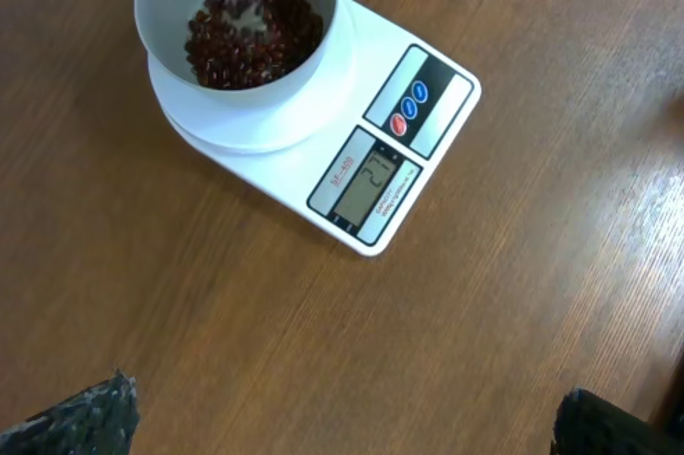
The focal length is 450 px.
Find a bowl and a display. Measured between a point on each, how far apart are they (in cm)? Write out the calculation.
Bowl: at (156, 35), depth ≈ 27.1 cm
Display: at (378, 168), depth ≈ 31.4 cm
Offset across the image ≈ 15.5 cm
Depth offset = 31.4 - 27.1 = 4.3 cm
Total distance = sqrt(offset across the image^2 + depth offset^2) = sqrt(15.5^2 + 4.3^2) = 16.1 cm
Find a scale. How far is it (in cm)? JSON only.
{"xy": [339, 150], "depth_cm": 31.3}
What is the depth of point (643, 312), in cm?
31.6
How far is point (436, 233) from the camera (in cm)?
32.6
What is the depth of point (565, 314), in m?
0.317
